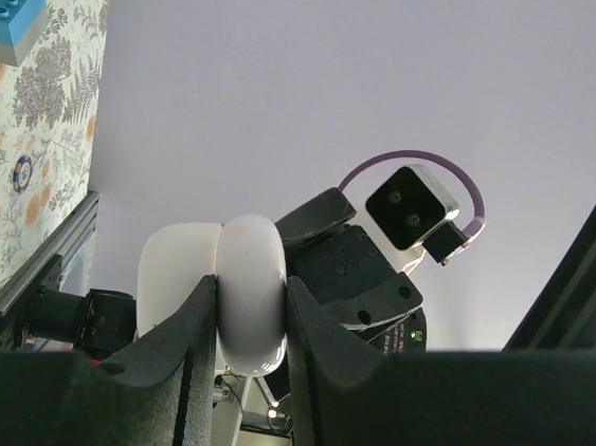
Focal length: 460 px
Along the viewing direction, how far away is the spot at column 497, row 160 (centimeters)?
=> 87.4
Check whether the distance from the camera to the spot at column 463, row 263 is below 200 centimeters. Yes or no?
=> yes
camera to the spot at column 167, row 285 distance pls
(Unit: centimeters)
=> 15.0
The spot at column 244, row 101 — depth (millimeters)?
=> 784
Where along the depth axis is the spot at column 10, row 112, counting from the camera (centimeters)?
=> 40.5
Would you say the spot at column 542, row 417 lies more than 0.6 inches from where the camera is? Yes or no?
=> yes
